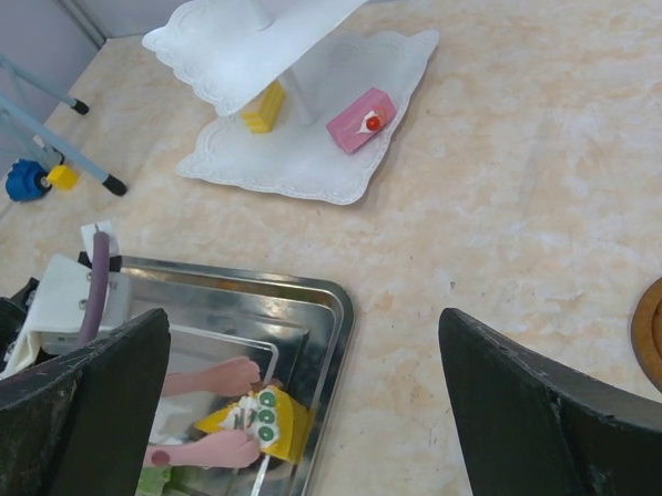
Input: Relative to the camera, is the spot at (258, 221) nearer than the yellow wedge pastry at (276, 420)? Answer yes or no.
Output: No
Input: What distance separates the spot at (588, 248) from the camera? A rough figure will do. Answer in a sentence.
Output: It's about 0.37 m away.
Input: I wonder if the spot at (325, 16) is further away from the camera than the spot at (217, 452). Answer yes or no.
Output: Yes
Input: Judging from the image, how far is the yellow wedge pastry at (276, 420) from the spot at (217, 452)? A rough figure will do. Tell me briefly.
Output: Straight line: 0.05 m.
Input: Depth estimate for the spot at (49, 42), please. A rough figure will do. Answer in a sentence.
Output: It's about 0.84 m away.
